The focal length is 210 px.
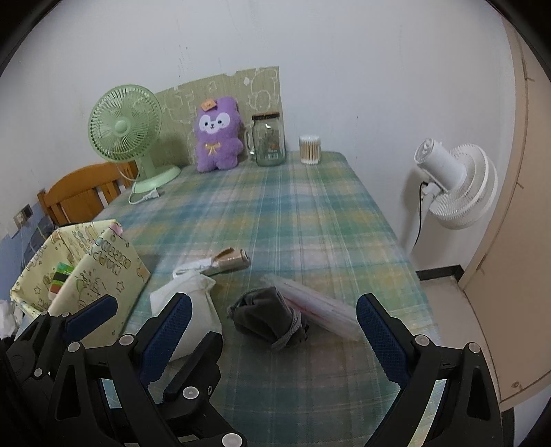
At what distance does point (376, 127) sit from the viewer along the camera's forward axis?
54.8 cm

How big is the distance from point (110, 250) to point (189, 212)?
0.704 ft

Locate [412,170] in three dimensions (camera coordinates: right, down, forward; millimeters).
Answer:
(498, -238, 620)

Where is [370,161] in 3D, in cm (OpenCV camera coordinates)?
(31.9, -25.0, 62.2)

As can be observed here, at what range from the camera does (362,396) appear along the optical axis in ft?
0.419

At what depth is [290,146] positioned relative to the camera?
2.023 feet

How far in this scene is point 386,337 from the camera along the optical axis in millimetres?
75

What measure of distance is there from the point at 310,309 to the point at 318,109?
579 mm

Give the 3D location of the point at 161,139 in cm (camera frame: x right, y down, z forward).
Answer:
(-38.5, -33.5, 60.1)

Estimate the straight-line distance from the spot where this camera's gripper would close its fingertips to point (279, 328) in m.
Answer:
0.036

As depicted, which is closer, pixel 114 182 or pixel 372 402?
pixel 372 402

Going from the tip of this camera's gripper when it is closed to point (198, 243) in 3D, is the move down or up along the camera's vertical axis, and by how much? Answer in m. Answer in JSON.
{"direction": "up", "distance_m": 0.027}

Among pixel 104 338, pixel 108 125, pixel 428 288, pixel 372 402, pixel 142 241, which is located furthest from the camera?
pixel 428 288

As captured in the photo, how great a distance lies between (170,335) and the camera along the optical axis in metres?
0.085

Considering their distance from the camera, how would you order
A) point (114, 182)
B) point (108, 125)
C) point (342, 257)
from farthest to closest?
point (114, 182) → point (108, 125) → point (342, 257)

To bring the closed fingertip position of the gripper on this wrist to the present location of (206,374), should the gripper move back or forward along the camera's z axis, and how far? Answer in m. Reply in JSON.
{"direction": "back", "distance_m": 0.046}

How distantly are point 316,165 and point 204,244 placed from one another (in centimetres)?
35.7

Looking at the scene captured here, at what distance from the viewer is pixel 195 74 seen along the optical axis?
0.470 metres

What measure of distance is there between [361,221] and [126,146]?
0.570 m

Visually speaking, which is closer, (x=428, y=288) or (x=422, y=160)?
(x=422, y=160)

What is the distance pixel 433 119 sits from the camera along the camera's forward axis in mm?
489

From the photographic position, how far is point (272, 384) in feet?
0.488

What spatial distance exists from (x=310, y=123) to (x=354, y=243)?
1.492 ft

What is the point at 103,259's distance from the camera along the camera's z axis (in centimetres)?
17.5

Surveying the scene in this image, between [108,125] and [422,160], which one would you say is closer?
[108,125]

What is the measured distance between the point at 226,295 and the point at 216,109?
51.9 centimetres

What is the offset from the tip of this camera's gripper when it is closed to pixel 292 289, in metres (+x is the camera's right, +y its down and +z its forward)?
(0.017, 0.014, 0.073)
